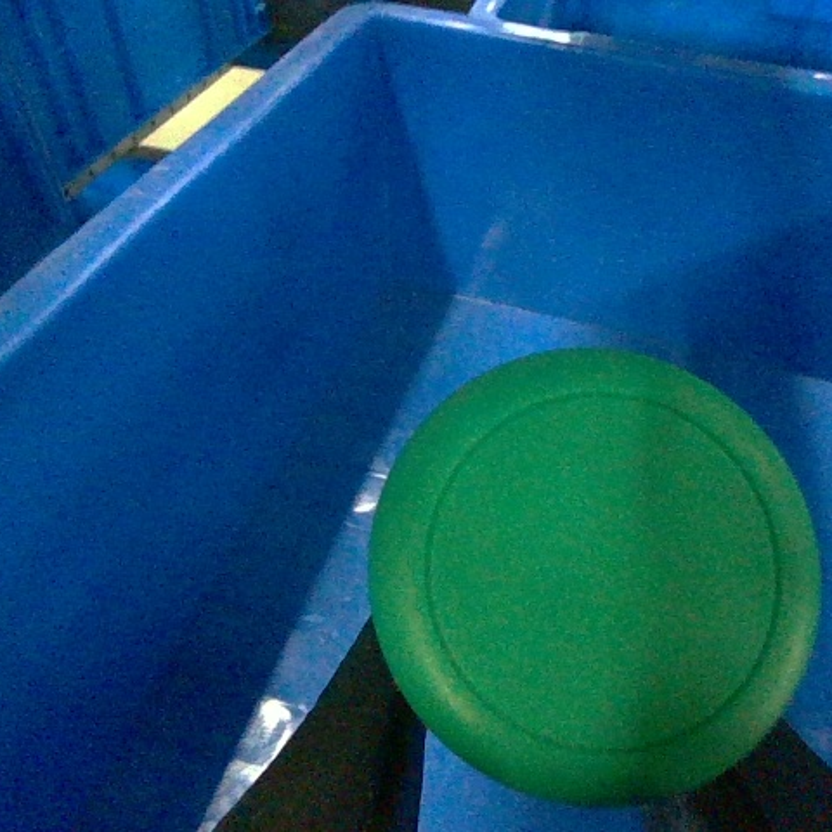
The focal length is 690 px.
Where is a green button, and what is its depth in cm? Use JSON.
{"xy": [593, 574], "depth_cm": 6.3}
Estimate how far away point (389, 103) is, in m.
0.372
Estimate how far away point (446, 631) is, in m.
0.063
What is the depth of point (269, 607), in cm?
31.6
